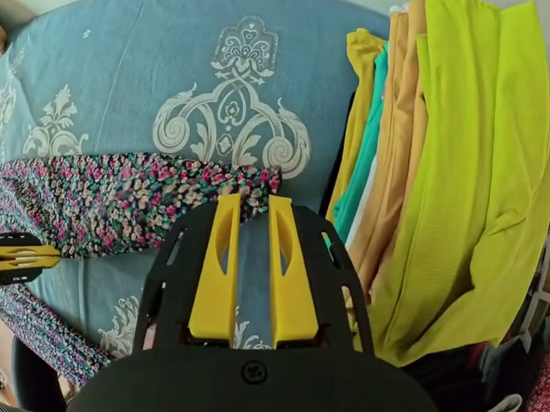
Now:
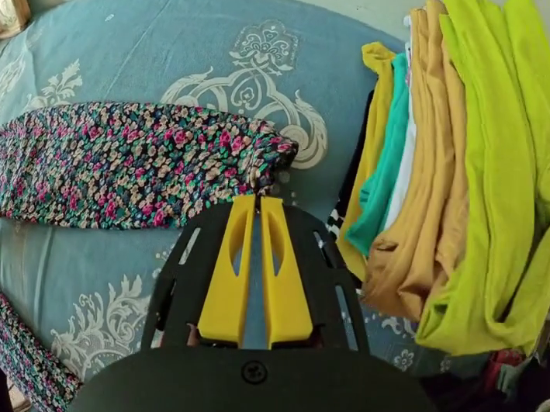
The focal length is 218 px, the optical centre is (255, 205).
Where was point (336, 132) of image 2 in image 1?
[318, 138]
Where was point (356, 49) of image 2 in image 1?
[340, 39]
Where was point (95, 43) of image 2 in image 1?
[80, 66]
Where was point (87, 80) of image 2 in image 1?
[81, 107]
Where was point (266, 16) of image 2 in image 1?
[243, 12]
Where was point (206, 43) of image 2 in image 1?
[187, 56]
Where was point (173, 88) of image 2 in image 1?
[163, 110]
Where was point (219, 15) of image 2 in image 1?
[196, 19]
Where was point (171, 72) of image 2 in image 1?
[157, 93]
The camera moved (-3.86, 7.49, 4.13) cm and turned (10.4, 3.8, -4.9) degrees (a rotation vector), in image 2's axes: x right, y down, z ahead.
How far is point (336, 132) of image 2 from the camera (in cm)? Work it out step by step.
In image 1: (318, 138)
Lens distortion: too large to triangulate
Depth ≈ 31.3 cm
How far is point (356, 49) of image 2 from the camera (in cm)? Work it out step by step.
In image 1: (340, 39)
Lens distortion: too large to triangulate
Depth ≈ 34.8 cm
